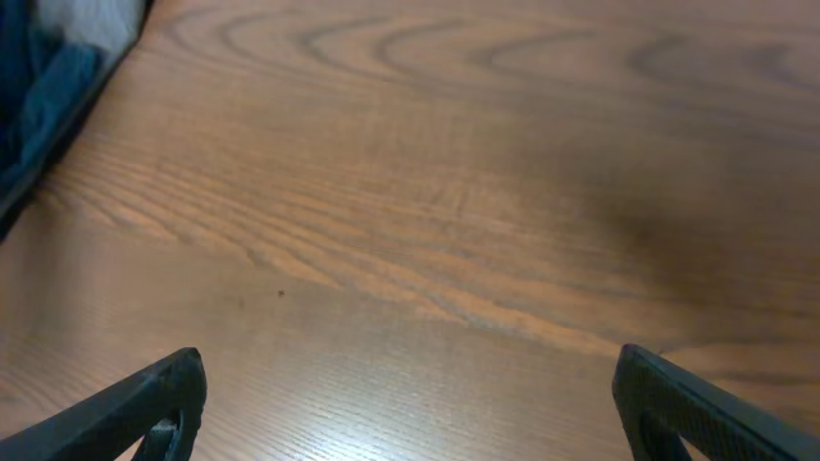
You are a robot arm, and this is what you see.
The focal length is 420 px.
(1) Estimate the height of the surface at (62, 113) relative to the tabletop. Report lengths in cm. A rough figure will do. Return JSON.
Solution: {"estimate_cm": 3}
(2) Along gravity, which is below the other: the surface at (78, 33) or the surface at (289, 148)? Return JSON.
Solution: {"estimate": "surface at (289, 148)"}
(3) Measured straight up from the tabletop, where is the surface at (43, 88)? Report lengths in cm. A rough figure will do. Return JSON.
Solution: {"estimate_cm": 4}
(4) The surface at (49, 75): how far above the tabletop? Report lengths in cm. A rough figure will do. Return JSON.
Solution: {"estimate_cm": 4}
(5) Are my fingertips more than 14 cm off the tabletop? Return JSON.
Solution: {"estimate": true}
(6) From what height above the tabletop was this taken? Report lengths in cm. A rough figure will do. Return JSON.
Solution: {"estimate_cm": 33}
